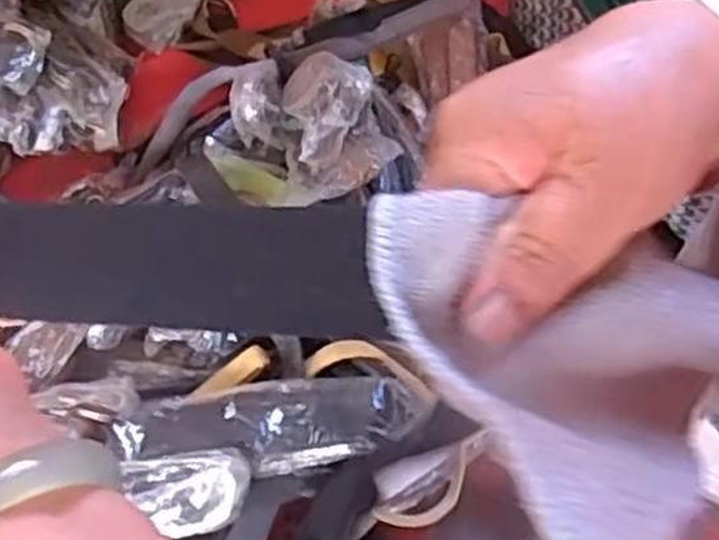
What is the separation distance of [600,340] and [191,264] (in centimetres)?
11.1

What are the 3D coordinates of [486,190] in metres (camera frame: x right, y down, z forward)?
(0.032, -0.021, 0.222)

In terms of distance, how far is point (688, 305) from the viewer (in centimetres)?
23.3

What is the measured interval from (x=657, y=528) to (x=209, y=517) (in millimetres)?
502

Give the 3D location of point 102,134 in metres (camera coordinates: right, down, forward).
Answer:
(-0.275, -0.146, 0.920)

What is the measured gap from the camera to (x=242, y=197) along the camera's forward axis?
2.420 feet

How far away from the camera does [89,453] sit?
0.887 feet

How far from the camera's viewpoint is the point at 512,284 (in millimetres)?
216

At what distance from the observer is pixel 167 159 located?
92.2 cm

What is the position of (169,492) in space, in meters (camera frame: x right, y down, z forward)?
(-0.137, 0.155, 0.661)

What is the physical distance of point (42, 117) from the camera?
84.1 centimetres

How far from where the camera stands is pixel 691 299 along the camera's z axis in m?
0.23

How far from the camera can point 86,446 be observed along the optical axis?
27.1 centimetres

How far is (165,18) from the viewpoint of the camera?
95.6cm
